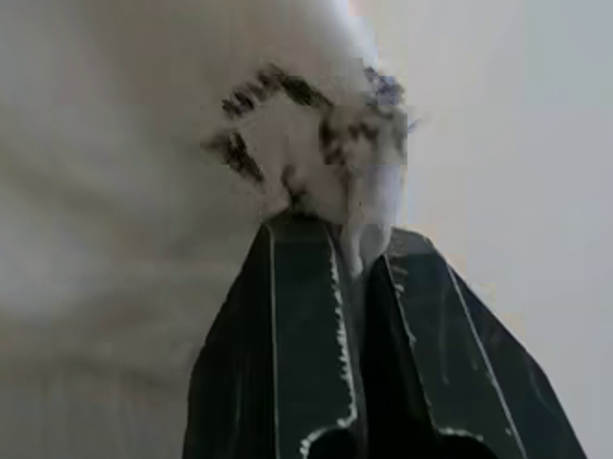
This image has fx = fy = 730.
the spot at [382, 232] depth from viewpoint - 7 centimetres
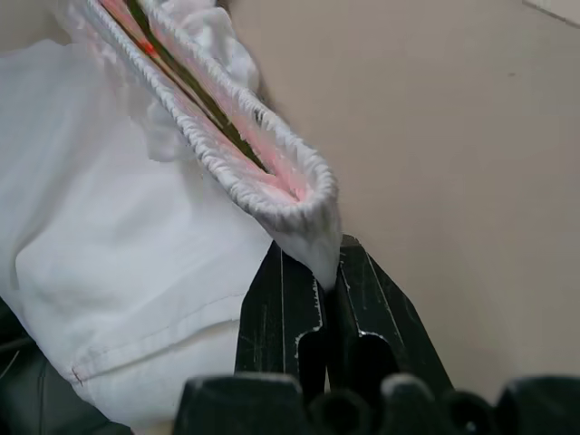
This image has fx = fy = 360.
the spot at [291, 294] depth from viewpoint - 6 centimetres
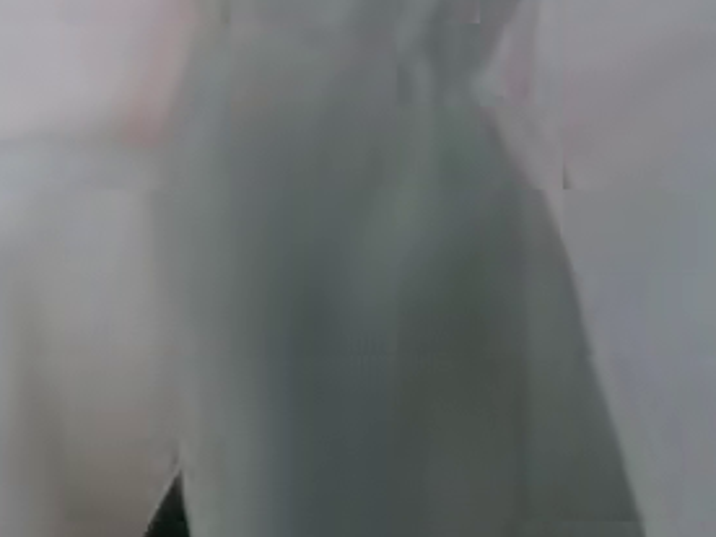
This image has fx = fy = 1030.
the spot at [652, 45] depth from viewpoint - 16 centimetres
